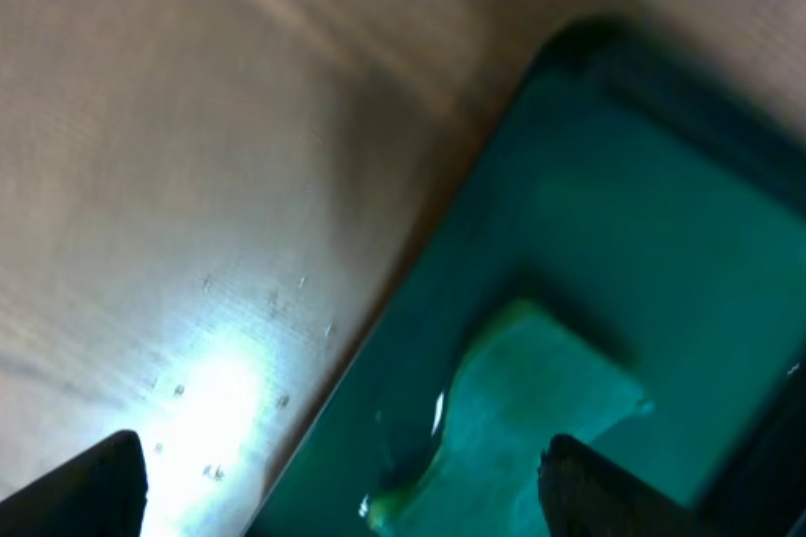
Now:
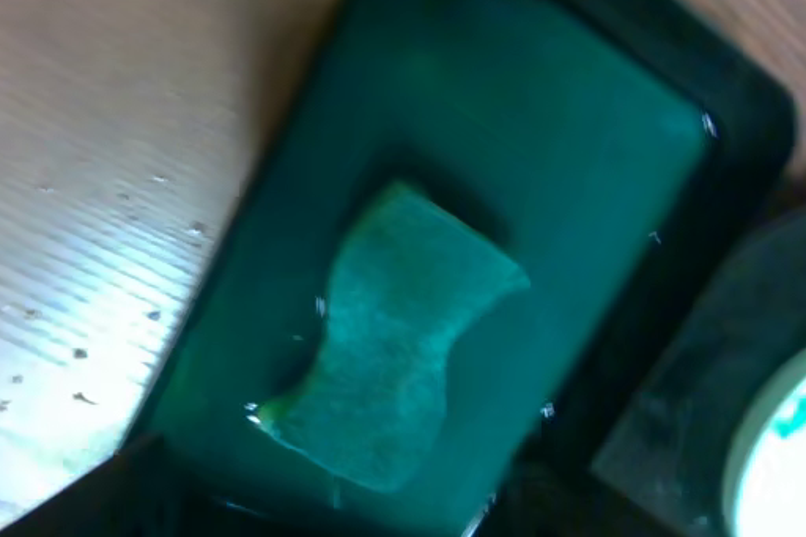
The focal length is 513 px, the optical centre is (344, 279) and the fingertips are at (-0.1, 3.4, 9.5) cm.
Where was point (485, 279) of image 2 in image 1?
[606, 402]
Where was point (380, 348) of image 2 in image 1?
[495, 461]
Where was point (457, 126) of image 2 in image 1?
[583, 252]
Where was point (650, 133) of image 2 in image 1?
[787, 267]
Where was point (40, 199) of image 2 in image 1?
[204, 291]
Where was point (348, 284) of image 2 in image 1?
[468, 395]
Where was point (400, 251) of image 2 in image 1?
[521, 369]
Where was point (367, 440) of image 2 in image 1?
out of view
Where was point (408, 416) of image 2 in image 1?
[519, 532]
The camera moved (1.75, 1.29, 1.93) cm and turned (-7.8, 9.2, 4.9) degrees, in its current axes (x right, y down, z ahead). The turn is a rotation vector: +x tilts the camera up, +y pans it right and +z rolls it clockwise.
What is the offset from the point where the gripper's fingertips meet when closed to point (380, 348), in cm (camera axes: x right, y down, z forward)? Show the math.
In image 1: (495, 461)
Lens distortion: small
With the camera's turn undone = (495, 461) rotated by (7.8, -9.2, -4.9) degrees = (416, 372)
Disparity in x = 416 - 380 = 36 px
Pixels from centre = 416 - 344 = 72 px
Depth = (focal length · move right - pixels from centre · move ahead) / disparity = (513 · 1.75 - 72 · 1.93) / 36 = (897.75 - 138.96) / 36 = 758.79 / 36 = 21.1 cm
Right of the camera = (x - centre x) · depth / focal length = (380 - 344) · 21.1 / 513 = 1.5 cm
Down from the camera = (y - centre y) · depth / focal length = (348 - 279) · 21.1 / 513 = 2.8 cm
From the fingertips = (right, down, depth) - fingertips = (1.5, 2.8, 21.1) - (-0.1, 3.4, 9.5) = (1.6, -0.6, 11.6) cm
Between the fingers? no
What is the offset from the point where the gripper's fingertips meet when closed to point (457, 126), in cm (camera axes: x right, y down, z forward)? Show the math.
In image 1: (583, 252)
Lens distortion: small
With the camera's turn undone = (583, 252) rotated by (7.8, -9.2, -4.9) degrees = (486, 168)
Disparity in y = 168 - 126 = 42 px
Pixels from centre = 168 - 279 = -111 px
Depth = (focal length · move down - pixels from centre · move ahead) / disparity = (513 · 1.29 - (-111) · 1.93) / 42 = (661.77 - (-214.23)) / 42 = 876 / 42 = 20.9 cm
Right of the camera = (x - centre x) · depth / focal length = (457 - 344) · 20.9 / 513 = 4.6 cm
Down from the camera = (y - centre y) · depth / focal length = (126 - 279) · 20.9 / 513 = -6.2 cm
From the fingertips = (right, down, depth) - fingertips = (4.6, -6.2, 20.9) - (-0.1, 3.4, 9.5) = (4.7, -9.6, 11.4) cm
Between the fingers? no
